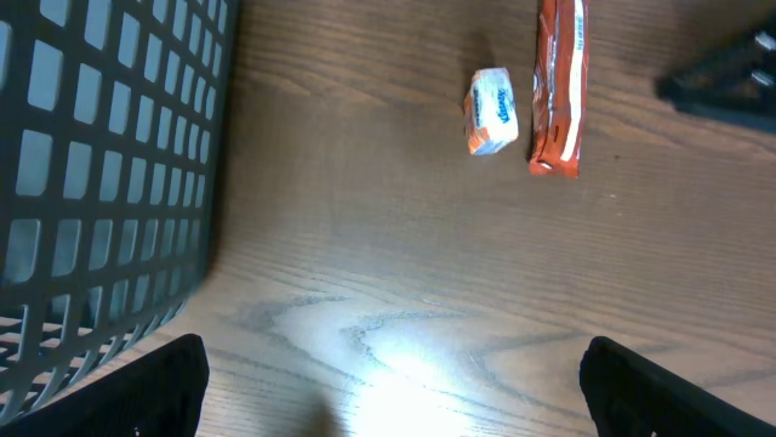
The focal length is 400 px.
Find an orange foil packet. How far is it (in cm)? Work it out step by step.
Location: (564, 47)
Endpoints: (535, 85), (586, 89)
Size in the image = sqrt((586 - 535)^2 + (89 - 85)^2) = 51 px
True size: about 4.4 cm
Depth = focal length * true size / size in the image = 400 * 4.4 / 51 = 34.5 cm
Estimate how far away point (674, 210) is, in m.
0.357
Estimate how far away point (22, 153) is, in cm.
15.2
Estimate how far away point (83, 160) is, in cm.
18.4
